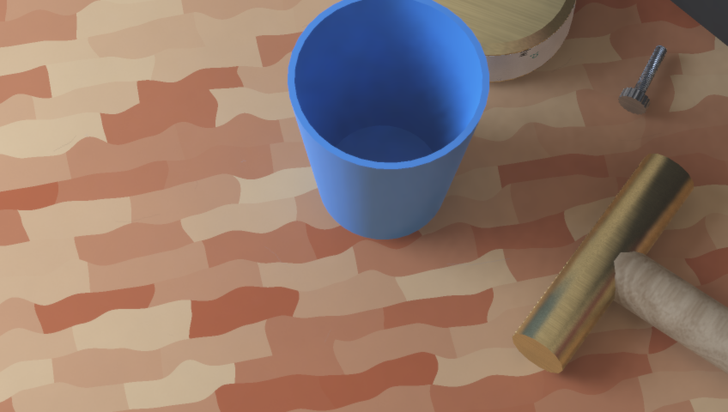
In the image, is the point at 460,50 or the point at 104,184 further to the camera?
the point at 104,184

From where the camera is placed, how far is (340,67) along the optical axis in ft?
3.126

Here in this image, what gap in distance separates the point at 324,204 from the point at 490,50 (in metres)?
0.105

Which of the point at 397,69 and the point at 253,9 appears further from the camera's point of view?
the point at 253,9

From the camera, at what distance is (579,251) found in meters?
0.959

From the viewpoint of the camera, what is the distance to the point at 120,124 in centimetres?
100.5

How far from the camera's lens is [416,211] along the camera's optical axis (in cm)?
95.2

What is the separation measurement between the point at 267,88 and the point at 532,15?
0.131 meters

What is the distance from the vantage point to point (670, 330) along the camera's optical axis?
94.9 centimetres

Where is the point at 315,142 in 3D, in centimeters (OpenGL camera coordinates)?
(-2.0, 2.6, -89.4)

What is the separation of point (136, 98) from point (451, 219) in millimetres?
161

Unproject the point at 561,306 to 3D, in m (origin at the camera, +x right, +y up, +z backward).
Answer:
(0.087, -0.045, -0.942)

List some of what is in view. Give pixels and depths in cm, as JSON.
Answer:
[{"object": "cup", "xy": [386, 109], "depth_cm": 99.2}, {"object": "bolt", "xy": [637, 94], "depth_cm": 100.1}]

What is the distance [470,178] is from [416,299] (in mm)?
67

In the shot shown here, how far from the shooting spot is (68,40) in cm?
102.4

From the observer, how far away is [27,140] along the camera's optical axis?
1001 mm

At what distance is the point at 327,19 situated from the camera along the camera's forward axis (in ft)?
3.012
